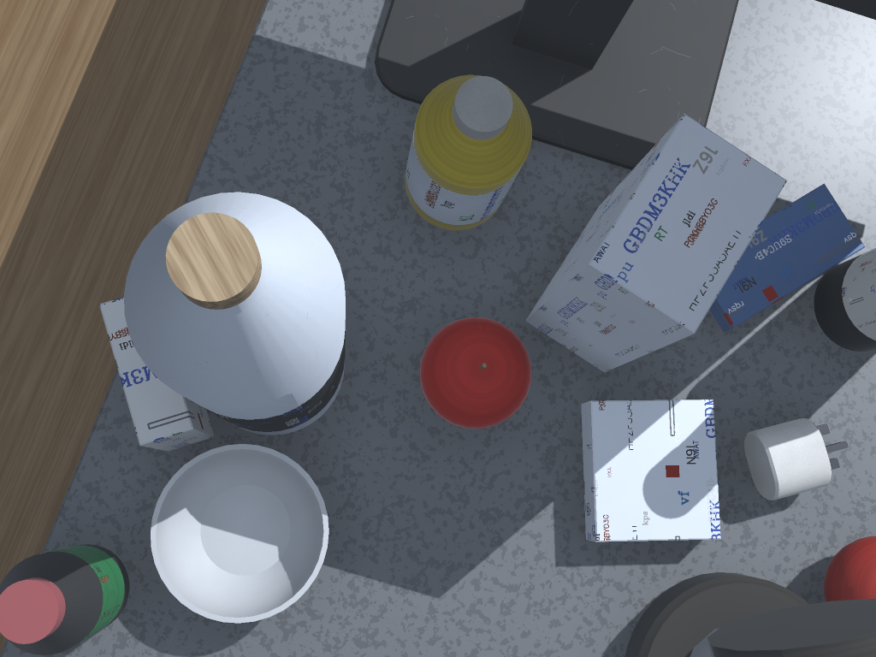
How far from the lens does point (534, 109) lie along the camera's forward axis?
685mm

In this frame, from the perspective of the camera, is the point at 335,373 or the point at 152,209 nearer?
the point at 335,373

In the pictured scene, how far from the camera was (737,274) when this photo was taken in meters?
0.670

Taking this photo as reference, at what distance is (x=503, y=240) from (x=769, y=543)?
25.4 centimetres

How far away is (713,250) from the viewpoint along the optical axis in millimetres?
506

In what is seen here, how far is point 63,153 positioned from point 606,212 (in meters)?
0.647

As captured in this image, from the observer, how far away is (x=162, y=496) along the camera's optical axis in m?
0.603

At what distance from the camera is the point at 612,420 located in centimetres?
64.1

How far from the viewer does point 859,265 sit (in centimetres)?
64.0

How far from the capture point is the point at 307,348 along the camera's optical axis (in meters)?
0.413

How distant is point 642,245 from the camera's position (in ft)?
1.652

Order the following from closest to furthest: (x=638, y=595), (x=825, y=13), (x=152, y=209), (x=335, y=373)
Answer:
(x=335, y=373) → (x=638, y=595) → (x=825, y=13) → (x=152, y=209)

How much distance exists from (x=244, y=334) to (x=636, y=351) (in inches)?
10.63

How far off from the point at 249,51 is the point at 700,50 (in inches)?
11.60

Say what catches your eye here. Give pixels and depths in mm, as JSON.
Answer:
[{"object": "box", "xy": [786, 256], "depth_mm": 674}]

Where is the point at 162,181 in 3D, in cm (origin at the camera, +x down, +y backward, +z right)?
(-19.8, -143.2, -37.0)

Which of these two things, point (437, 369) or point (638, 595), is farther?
point (638, 595)

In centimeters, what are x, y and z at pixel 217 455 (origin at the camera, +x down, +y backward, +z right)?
(7.4, -61.6, -12.8)
